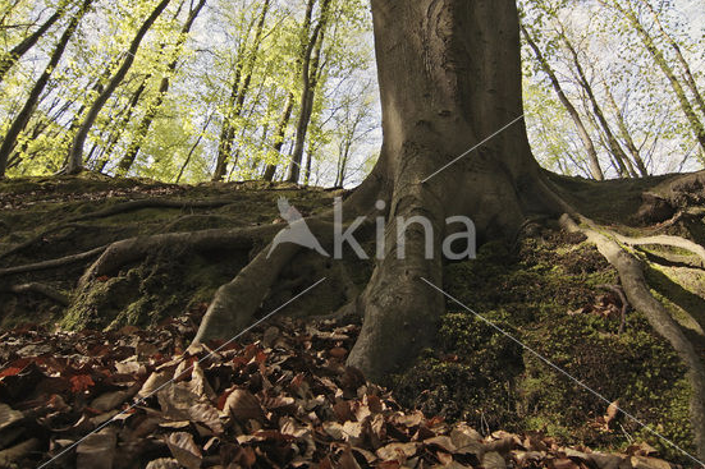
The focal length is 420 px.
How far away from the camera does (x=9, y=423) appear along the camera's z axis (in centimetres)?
124

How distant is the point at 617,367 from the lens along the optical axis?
2.19 meters

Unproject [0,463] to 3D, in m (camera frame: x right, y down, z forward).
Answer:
(-0.85, 0.56, 1.07)

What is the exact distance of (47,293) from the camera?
4.28 meters

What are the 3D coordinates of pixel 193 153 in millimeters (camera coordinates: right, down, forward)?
(-9798, -5027, 26293)

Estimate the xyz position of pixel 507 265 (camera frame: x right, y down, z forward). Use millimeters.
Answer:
(1300, 255, 3414)

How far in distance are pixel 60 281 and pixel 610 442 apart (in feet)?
16.4

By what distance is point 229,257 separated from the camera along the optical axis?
14.6ft

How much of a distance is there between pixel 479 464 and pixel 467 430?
0.41m

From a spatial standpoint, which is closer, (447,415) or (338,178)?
(447,415)

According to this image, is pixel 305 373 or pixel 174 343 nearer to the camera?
pixel 305 373

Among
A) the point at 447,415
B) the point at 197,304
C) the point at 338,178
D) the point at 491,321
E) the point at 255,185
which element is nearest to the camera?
the point at 447,415

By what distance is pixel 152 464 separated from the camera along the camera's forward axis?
3.76 ft

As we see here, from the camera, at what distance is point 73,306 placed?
4073 mm

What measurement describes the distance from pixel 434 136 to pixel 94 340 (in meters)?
3.32

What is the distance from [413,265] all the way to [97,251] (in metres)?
3.61

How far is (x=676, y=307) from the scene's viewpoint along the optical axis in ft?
8.63

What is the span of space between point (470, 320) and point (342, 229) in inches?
74.7

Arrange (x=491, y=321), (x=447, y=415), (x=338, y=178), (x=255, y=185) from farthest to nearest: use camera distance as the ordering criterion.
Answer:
(x=338, y=178), (x=255, y=185), (x=491, y=321), (x=447, y=415)

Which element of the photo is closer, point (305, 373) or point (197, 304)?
point (305, 373)

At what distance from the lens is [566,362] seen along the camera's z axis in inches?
90.7

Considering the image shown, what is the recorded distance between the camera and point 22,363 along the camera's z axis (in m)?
1.64

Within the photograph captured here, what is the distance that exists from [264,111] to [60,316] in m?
16.0
